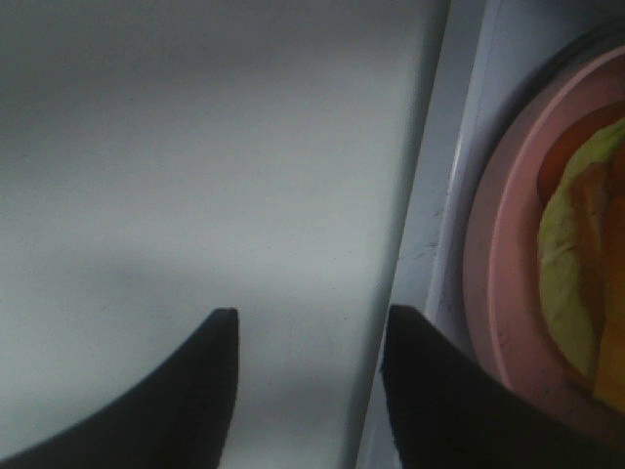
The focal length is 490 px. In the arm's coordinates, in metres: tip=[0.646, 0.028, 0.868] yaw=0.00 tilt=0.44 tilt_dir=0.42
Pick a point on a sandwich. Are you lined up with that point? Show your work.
Sandwich: pixel (571, 283)
Where the gripper would land: (201, 235)
Gap right in the picture ≈ 0.159 m
Gap up in the picture ≈ -0.021 m
Picture right, in the arm's axes = (cos(yaw), sin(yaw)) = (cos(0.00), sin(0.00)) = (1.000, 0.000)
Picture up, in the arm's axes = (-sin(yaw), cos(yaw)) = (0.000, 1.000)
Move = gap right · picture right + gap up · picture up = 0.159 · (1.000, 0.000) + (-0.021) · (0.000, 1.000) = (0.159, -0.021) m
Target = tip + move = (0.646, 0.028) + (0.159, -0.021) = (0.805, 0.007) m
Distance to move = √(0.159² + (-0.021)²) = 0.160 m
Lined up (within 0.02 m)? 0.160 ≥ 0.02, so no
